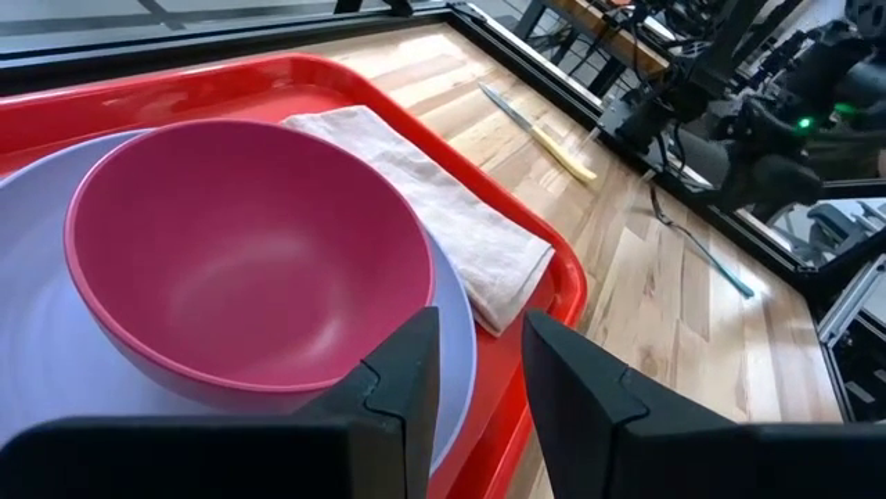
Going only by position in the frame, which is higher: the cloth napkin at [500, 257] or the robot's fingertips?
the cloth napkin at [500, 257]

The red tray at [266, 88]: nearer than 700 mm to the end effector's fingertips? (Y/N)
Y

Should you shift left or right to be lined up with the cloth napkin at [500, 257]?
right

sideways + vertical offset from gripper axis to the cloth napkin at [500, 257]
right: 0.035 m / down: 0.077 m

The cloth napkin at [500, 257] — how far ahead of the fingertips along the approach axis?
around 0.259 m

